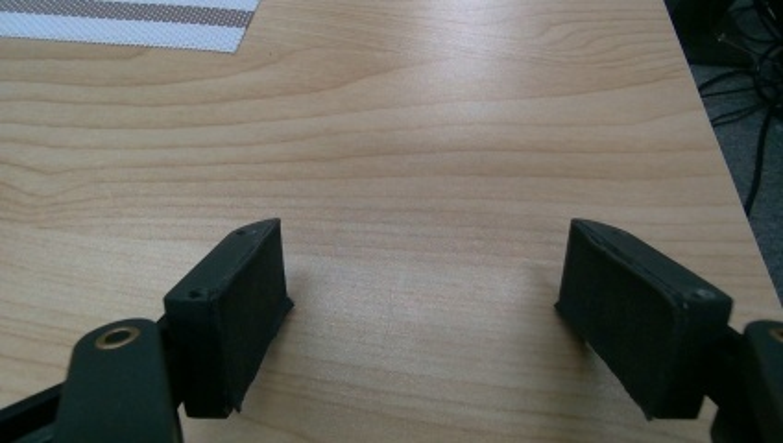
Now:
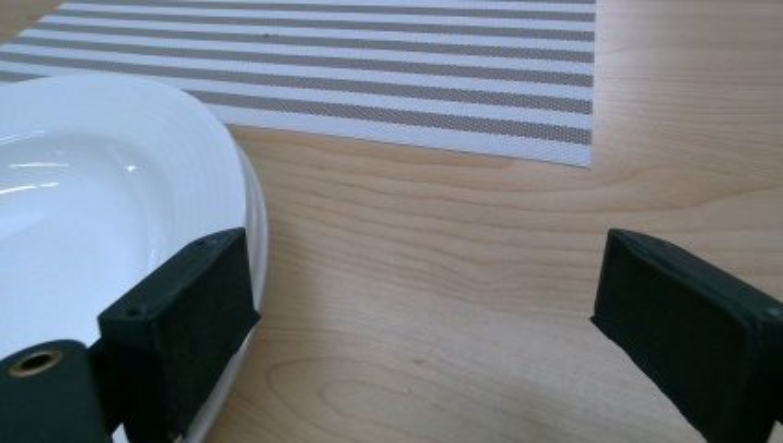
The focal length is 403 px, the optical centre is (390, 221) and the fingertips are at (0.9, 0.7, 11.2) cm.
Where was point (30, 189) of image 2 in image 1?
out of view
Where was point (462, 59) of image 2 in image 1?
out of view
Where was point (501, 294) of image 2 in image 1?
[61, 208]
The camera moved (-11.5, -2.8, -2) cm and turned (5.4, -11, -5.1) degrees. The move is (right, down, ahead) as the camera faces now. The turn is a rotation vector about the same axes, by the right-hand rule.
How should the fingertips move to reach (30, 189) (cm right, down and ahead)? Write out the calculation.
In image 1: out of view, so can't triangulate
Depth ≈ 17.7 cm
Right of the camera ≈ -16.0 cm
Down from the camera ≈ -1.4 cm
Offset = (right, down, depth) - fingertips = (-16.0, -1.4, 17.7) - (0.9, 0.7, 11.2) = (-16.9, -2.1, 6.5) cm
Would the fingertips close on that exact spot? no
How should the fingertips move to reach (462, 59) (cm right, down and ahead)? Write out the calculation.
In image 1: out of view, so can't triangulate
Depth ≈ 24.3 cm
Right of the camera = (x - centre x) · depth / focal length = (462 - 390) · 24.3 / 403 = 4.3 cm
Down from the camera = (y - centre y) · depth / focal length = (59 - 221) · 24.3 / 403 = -9.8 cm
Offset = (right, down, depth) - fingertips = (4.3, -9.8, 24.3) - (0.9, 0.7, 11.2) = (3.4, -10.5, 13.1) cm
Would the fingertips close on that exact spot? no
